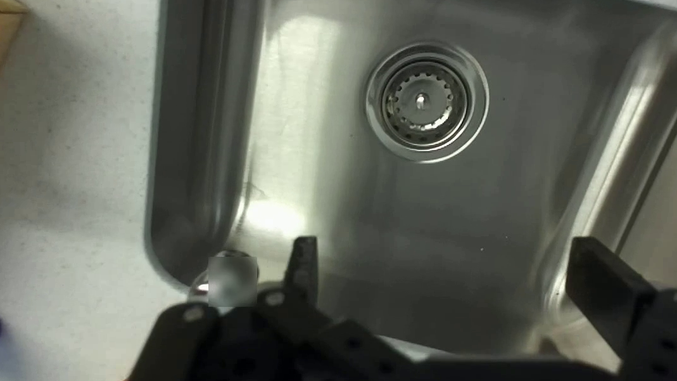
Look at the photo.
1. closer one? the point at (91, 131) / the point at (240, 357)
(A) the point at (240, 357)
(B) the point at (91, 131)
(A) the point at (240, 357)
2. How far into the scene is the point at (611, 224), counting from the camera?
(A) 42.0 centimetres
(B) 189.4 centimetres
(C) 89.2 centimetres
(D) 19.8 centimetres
(A) 42.0 centimetres
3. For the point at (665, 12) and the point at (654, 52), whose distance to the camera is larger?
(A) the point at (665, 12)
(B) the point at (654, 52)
(B) the point at (654, 52)
